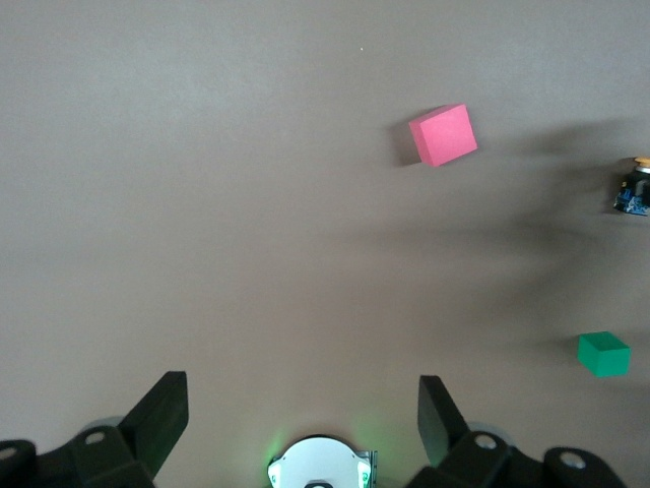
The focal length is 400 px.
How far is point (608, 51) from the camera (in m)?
0.518
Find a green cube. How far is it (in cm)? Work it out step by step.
Location: (603, 353)
Edge pixels: (604, 331), (604, 376)
Apparent size = 376 - 331 = 45 px
Physical size ~ 7.3 cm
Distance from the camera = focal length * physical size / apparent size = 400 * 7.3 / 45 = 64.9 cm
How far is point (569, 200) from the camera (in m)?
0.583
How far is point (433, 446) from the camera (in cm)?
13.1
